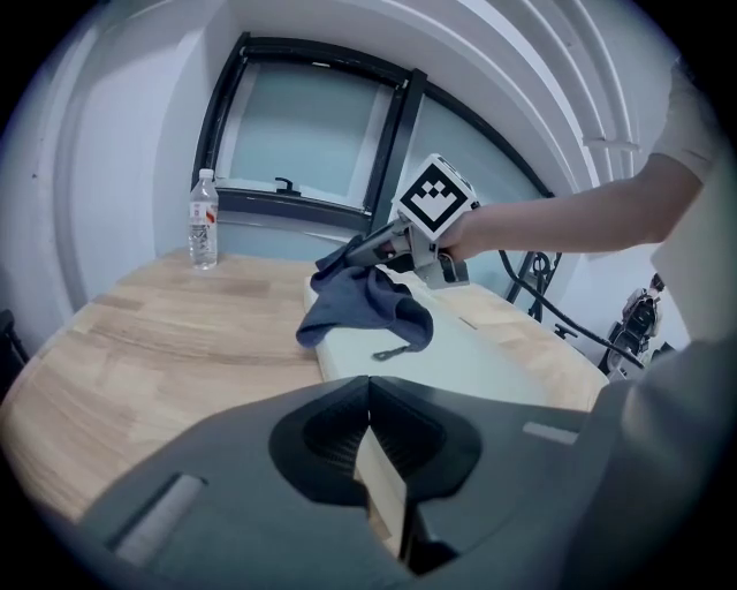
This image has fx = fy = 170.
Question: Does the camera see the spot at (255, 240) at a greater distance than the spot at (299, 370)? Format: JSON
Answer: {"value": true}

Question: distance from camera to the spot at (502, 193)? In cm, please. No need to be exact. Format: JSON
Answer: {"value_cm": 107}

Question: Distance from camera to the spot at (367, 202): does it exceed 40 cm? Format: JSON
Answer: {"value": true}

